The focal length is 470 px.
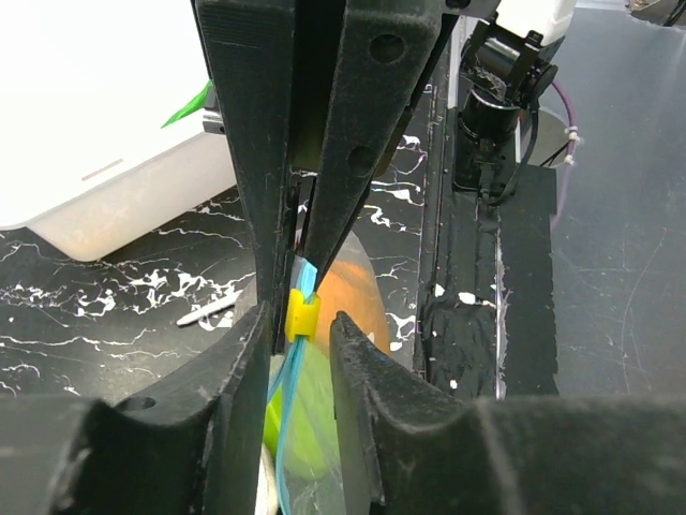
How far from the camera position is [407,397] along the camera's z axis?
0.082 meters

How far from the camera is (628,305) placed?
48.3cm

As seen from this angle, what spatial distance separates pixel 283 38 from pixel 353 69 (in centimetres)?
1.8

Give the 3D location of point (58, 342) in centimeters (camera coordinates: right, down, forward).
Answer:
(-28.6, 8.6, 44.0)

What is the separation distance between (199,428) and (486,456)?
42mm

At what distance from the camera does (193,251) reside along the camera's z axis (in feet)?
1.615

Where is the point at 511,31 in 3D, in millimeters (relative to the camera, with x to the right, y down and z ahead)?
(155, -209, 441)

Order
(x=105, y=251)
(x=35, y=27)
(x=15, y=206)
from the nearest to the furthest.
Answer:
(x=15, y=206) → (x=105, y=251) → (x=35, y=27)

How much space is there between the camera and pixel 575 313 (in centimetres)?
47.5

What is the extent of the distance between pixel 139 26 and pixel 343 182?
595 millimetres

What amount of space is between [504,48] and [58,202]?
0.419 meters

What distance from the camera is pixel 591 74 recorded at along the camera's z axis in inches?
24.91

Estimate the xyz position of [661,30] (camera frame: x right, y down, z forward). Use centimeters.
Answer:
(44.0, -31.4, 67.7)

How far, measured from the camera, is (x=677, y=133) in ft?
1.934

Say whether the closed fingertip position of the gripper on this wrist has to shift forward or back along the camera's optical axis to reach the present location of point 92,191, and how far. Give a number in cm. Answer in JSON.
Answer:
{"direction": "forward", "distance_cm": 21.0}

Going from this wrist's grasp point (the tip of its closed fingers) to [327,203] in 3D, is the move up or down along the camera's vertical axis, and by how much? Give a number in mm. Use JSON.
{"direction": "up", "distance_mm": 36}

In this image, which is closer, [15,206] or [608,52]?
[15,206]

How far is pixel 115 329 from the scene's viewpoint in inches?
17.67

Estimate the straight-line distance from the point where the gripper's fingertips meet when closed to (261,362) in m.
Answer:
0.027

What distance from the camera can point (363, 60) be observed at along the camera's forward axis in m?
0.109

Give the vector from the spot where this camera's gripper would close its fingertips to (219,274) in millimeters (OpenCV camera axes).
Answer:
(-117, -3, 332)

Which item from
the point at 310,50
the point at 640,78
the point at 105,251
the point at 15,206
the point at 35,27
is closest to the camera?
the point at 310,50

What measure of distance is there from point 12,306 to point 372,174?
1.596 ft

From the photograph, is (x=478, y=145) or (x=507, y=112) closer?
(x=507, y=112)

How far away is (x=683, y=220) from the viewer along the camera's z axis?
533 millimetres

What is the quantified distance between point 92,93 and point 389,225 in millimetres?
428

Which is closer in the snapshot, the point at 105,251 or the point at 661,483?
the point at 661,483
